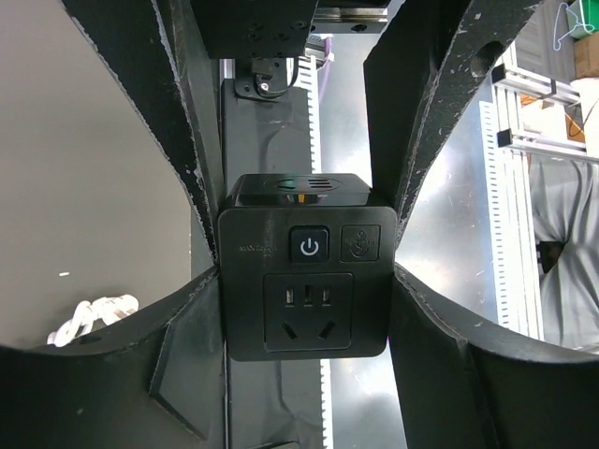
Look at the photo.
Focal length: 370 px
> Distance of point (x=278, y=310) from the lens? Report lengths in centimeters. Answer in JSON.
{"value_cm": 12.6}
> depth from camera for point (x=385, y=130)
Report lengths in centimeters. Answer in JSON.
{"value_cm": 13.1}
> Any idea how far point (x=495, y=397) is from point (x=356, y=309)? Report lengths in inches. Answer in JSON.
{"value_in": 2.8}
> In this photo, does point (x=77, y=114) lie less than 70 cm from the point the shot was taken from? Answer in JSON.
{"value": true}
